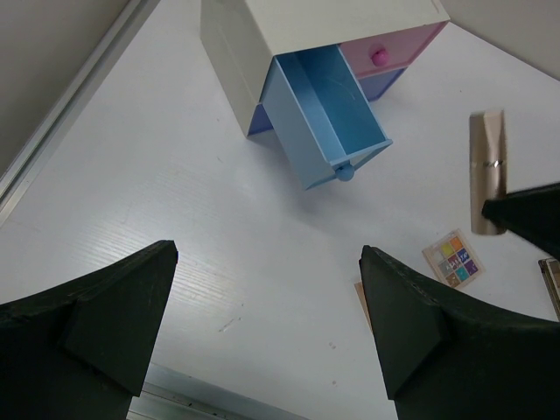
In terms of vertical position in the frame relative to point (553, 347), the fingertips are further up.
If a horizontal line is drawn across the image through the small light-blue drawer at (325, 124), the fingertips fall below it.
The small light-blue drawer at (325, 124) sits 10.5 in from the gripper's fingertips.
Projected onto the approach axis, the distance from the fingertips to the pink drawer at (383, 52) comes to 12.2 in.
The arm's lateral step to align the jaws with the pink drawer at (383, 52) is 4.8 in right.
